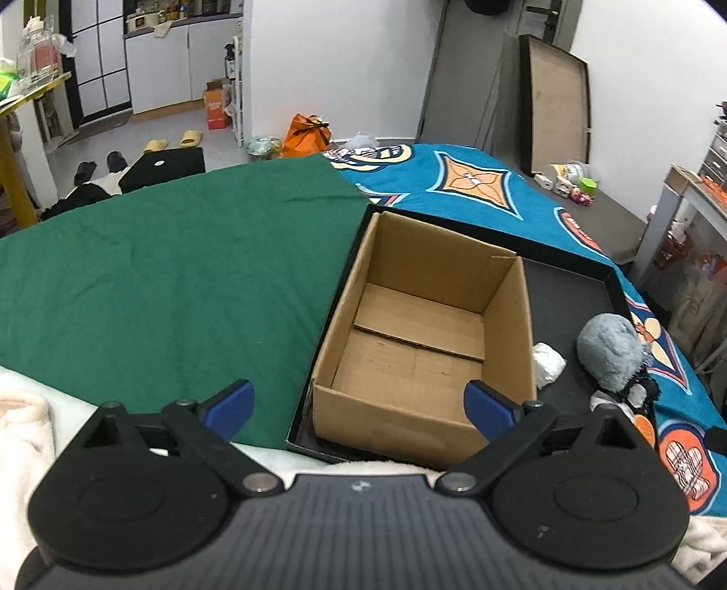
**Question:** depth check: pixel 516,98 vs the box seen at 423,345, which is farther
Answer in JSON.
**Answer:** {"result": "pixel 516,98"}

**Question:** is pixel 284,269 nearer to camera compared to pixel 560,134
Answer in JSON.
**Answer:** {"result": true}

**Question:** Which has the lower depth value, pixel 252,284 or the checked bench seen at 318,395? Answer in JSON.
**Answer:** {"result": null}

